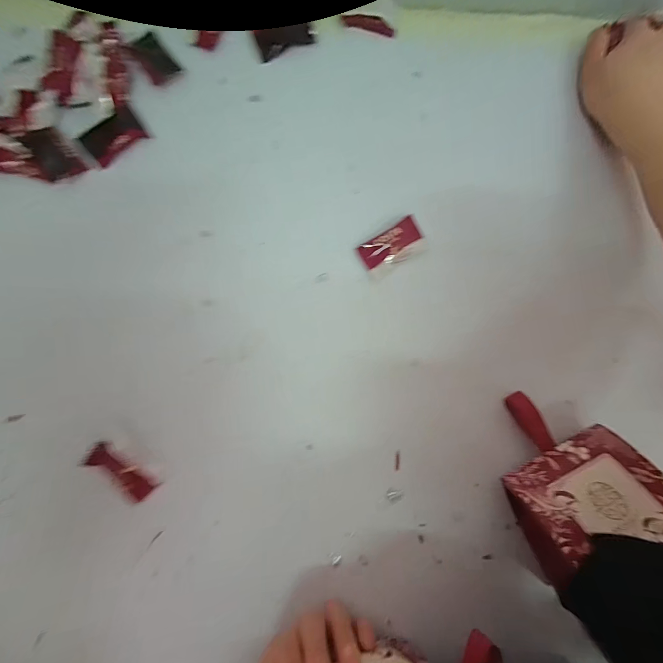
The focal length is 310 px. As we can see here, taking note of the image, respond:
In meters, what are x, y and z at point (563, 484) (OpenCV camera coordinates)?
(0.179, 0.118, 0.241)

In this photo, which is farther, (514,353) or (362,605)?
(514,353)

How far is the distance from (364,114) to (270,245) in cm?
18.1

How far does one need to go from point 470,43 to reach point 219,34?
11.04 inches

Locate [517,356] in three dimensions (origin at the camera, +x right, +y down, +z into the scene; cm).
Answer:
(18.2, 2.5, 30.5)

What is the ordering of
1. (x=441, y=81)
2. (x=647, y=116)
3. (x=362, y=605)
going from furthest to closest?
(x=441, y=81), (x=647, y=116), (x=362, y=605)

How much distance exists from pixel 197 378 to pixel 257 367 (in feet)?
0.178

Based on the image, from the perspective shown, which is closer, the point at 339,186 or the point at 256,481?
the point at 256,481

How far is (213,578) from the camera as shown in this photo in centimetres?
26.1

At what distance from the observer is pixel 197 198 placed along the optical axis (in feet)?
1.028

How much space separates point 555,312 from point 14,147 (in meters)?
0.546

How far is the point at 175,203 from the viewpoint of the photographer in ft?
1.011

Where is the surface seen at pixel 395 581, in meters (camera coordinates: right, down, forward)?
(0.054, 0.212, 0.265)

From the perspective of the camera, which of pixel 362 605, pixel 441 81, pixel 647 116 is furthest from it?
pixel 441 81

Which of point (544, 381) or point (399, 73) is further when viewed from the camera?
point (399, 73)

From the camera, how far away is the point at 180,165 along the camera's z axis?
0.316 m

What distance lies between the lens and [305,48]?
0.345 metres

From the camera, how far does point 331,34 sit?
346 millimetres

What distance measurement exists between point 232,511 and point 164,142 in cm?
36.5

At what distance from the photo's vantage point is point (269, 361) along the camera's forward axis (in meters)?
0.306

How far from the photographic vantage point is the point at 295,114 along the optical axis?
0.339 m

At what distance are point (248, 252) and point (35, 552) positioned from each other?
1.099 feet

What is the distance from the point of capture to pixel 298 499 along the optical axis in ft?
0.949
